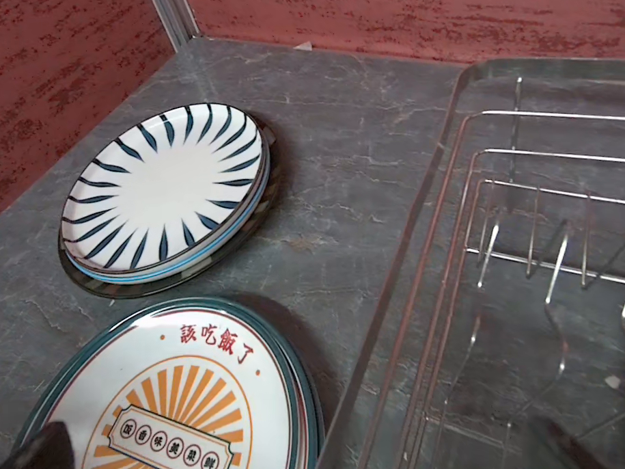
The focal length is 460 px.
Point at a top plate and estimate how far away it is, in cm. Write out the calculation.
Pixel: (158, 196)
Endpoints: (66, 250), (260, 135)
Span in pixels = sqrt((260 - 66)**2 + (250 - 135)**2) = 226 px
Physical span ~ 20.1 cm
Distance from the camera = focal length * physical span / span in pixels = 460 * 20.1 / 226 = 40.9 cm
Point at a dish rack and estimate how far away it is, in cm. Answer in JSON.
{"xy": [582, 151], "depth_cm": 37.3}
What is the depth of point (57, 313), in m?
0.411
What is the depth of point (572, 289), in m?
0.301
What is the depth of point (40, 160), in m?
0.617
